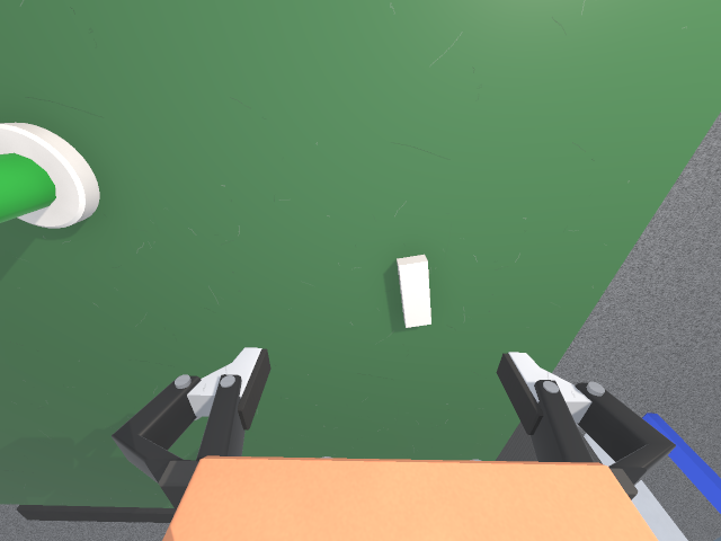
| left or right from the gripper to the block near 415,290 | right |
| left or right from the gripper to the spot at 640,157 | right |
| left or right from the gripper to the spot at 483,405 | right |
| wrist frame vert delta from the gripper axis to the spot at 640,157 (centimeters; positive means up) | 4.7 |
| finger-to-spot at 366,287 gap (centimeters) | 22.6 |
